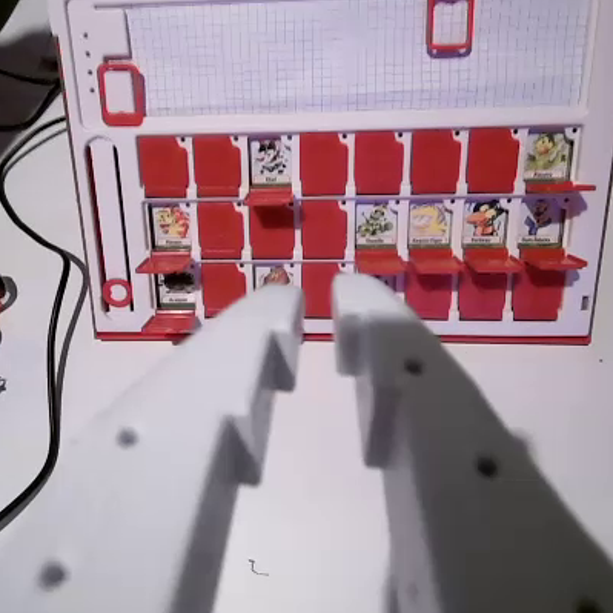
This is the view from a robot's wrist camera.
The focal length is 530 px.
Width-wise, the red flap board at 215,155 comes in at 3 cm.
The depth of the red flap board at 215,155 is 31 cm.
